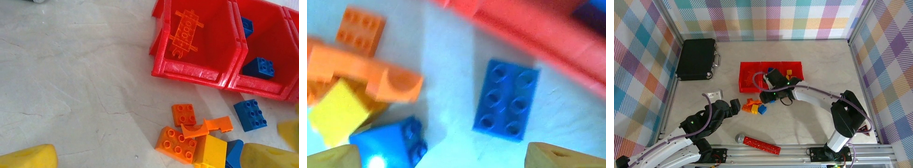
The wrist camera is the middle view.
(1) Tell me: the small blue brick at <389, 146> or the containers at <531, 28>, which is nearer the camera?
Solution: containers
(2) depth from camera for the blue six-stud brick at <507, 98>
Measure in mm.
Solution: 147
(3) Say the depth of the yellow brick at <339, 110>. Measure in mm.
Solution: 159
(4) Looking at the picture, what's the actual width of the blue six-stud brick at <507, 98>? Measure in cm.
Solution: 3.1
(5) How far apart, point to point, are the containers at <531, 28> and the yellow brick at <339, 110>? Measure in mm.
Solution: 132
